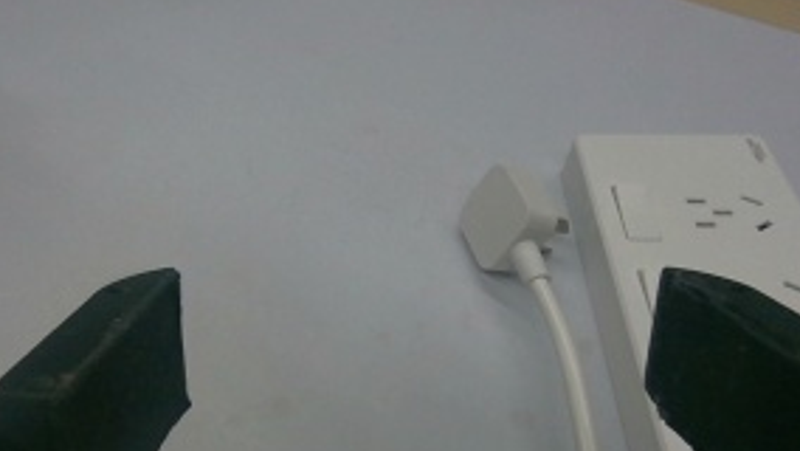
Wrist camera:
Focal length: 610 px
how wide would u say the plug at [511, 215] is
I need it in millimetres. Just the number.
38
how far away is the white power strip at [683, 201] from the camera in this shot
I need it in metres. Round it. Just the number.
0.25
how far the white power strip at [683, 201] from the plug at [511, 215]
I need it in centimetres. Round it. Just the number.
8
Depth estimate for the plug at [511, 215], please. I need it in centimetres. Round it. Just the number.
24
